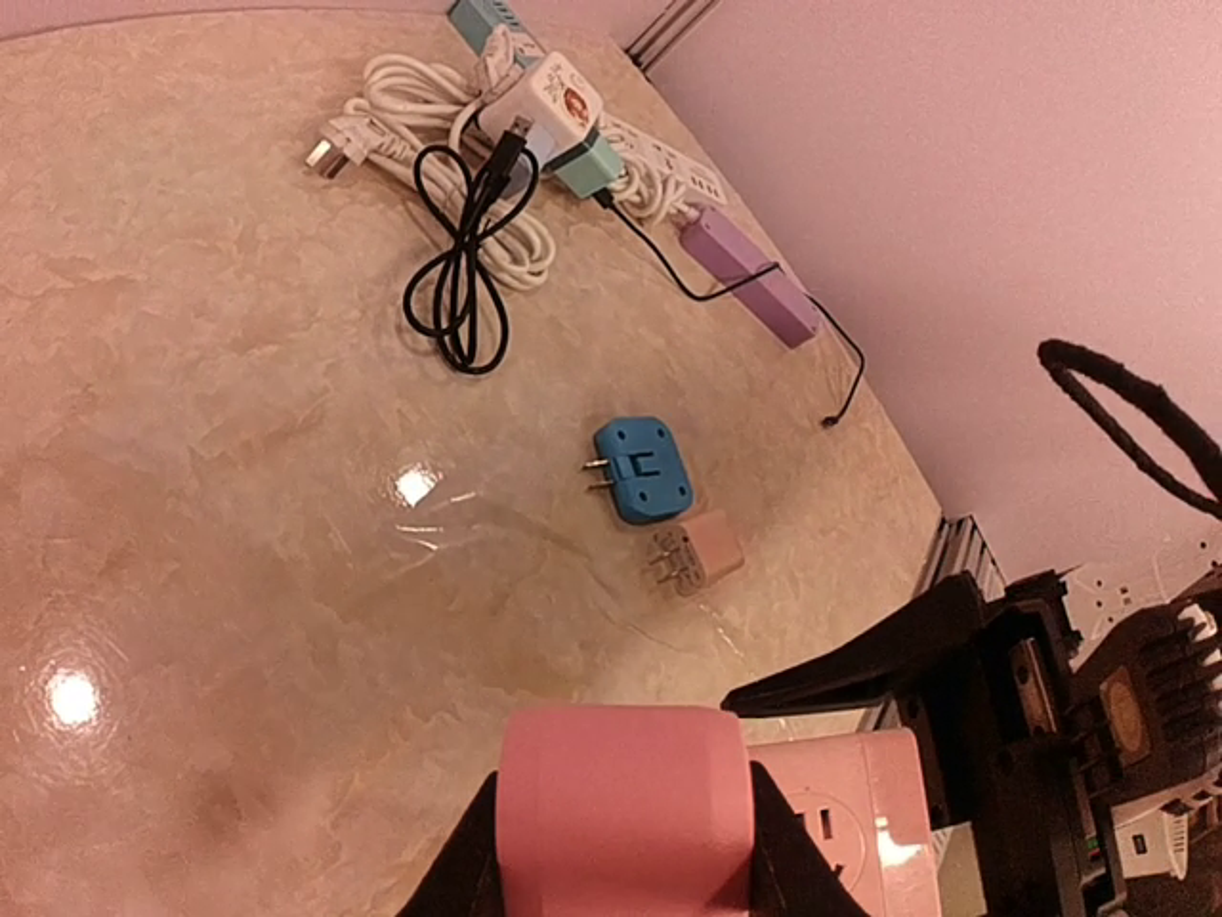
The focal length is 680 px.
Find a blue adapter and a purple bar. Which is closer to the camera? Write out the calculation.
Blue adapter: at (640, 469), depth ~ 40.7 cm
Purple bar: at (762, 291), depth ~ 59.6 cm
Depths: 40.7 < 59.6
Answer: blue adapter
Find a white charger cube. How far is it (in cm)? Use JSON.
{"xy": [554, 96], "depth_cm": 39.3}
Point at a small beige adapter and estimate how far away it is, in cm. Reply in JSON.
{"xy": [694, 554], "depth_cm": 39.2}
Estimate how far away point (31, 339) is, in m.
0.217
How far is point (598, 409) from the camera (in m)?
0.428
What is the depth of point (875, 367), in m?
0.785
